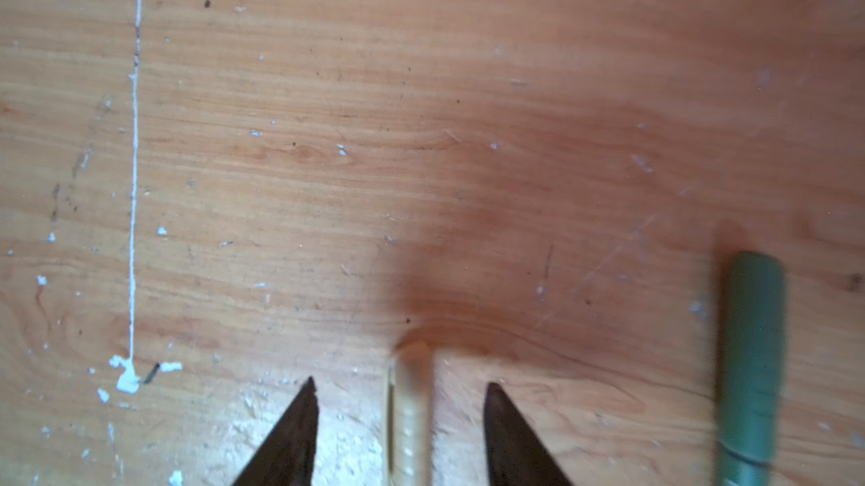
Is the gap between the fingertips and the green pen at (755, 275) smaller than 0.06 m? No
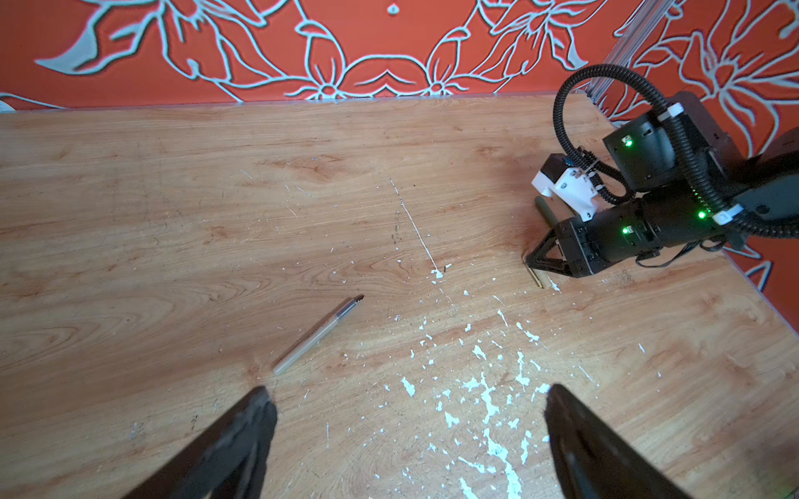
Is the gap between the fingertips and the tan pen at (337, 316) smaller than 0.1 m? No
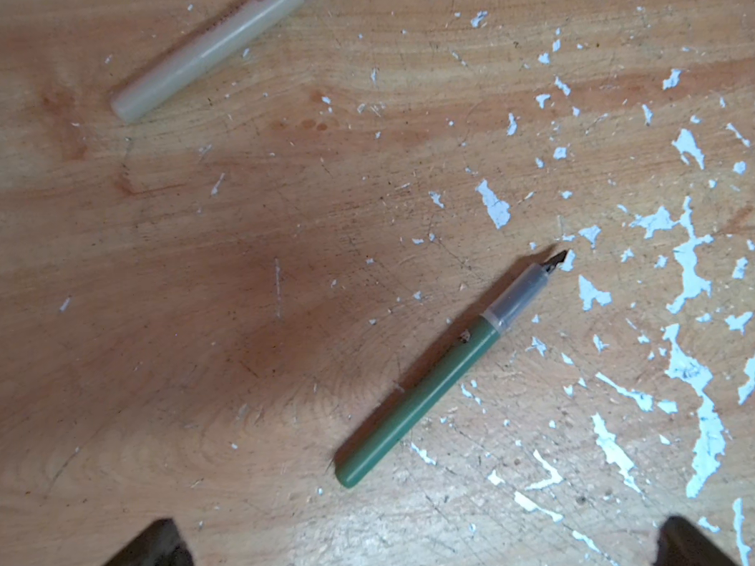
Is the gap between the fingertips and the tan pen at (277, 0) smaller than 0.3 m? Yes
